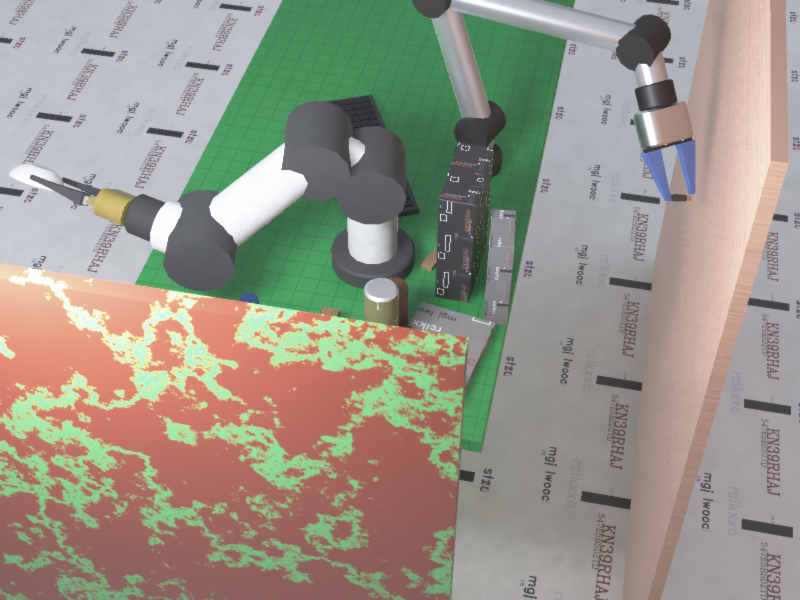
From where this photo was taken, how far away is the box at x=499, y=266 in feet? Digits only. 6
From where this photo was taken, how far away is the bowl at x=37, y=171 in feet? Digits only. 6
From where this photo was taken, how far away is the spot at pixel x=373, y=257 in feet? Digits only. 7
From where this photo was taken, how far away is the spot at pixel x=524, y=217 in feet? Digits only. 7
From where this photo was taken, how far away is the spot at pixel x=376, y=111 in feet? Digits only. 8
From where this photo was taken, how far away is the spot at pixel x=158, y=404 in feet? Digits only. 4
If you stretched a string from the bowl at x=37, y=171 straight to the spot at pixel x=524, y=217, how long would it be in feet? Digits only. 3
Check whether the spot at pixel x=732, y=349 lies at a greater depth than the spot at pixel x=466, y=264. no
